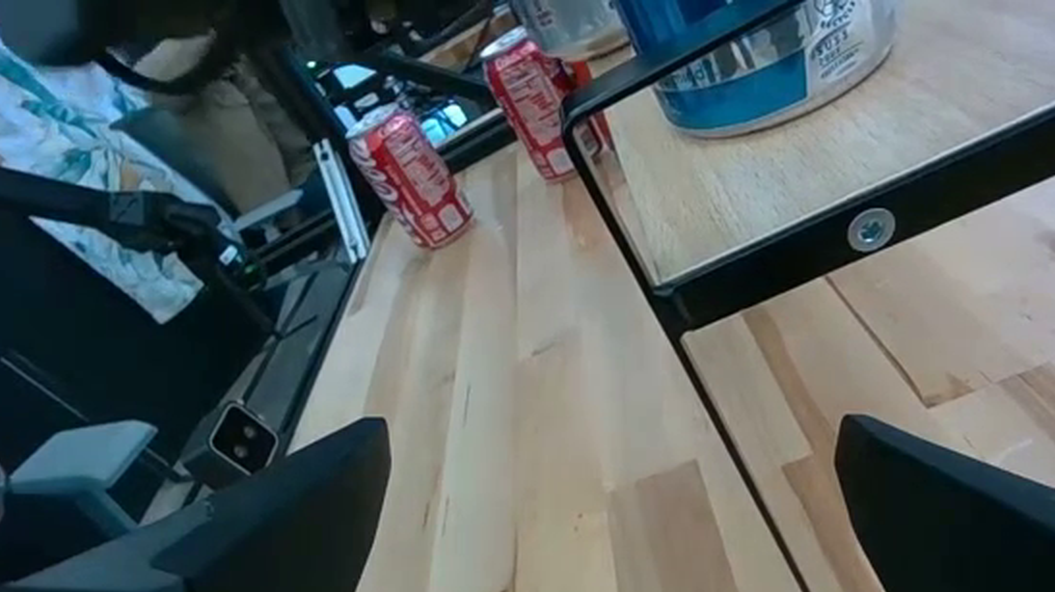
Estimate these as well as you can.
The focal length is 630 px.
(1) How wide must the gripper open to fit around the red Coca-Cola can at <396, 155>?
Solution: 0.068 m
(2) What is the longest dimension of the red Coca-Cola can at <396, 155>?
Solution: 0.131 m
